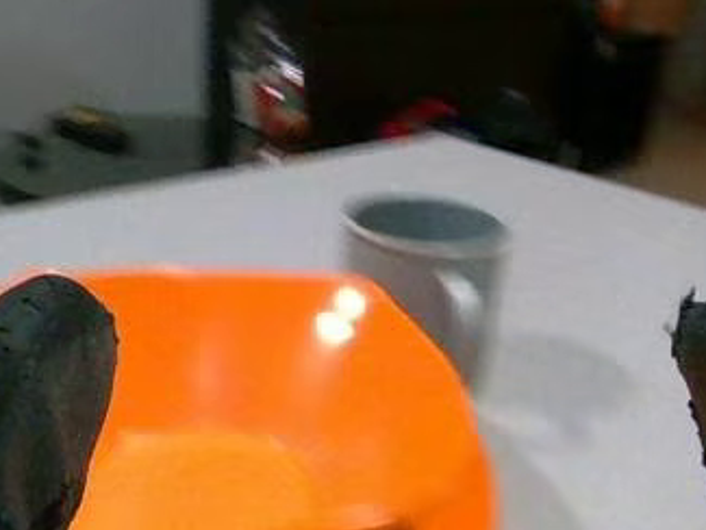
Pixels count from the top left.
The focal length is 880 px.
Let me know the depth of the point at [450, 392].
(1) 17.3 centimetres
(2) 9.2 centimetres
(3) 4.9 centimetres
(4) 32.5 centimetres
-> 4
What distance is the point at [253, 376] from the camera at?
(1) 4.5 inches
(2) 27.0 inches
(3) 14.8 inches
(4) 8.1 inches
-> 3
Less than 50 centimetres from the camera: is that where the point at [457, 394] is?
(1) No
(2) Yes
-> 2
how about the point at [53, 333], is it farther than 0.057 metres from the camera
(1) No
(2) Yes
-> 2
